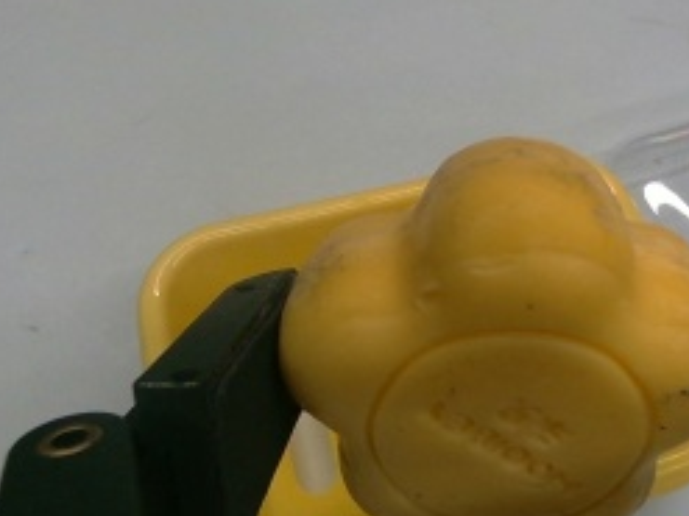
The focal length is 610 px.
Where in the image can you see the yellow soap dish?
(177,283)

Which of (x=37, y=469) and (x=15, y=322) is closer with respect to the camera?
(x=37, y=469)

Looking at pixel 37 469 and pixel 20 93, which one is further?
pixel 20 93

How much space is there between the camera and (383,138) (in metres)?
0.33

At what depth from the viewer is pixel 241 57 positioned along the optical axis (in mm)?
358

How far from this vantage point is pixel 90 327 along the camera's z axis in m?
0.28

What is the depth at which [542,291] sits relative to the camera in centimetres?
6.7

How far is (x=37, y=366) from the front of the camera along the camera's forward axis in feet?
0.89

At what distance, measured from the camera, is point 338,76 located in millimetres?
354

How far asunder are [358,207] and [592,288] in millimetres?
182

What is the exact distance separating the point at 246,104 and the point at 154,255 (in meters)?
0.10

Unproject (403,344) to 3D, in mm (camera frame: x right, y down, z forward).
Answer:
(7, 11, 75)

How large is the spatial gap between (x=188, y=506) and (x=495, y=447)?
3.8 cm

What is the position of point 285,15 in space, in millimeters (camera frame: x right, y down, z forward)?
(-33, -145, 375)

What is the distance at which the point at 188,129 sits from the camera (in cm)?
33.3

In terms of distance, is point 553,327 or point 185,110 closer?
point 553,327

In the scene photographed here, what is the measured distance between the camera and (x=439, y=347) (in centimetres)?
7.4

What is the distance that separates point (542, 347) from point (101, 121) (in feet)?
1.03

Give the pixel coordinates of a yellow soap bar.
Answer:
[514,341]
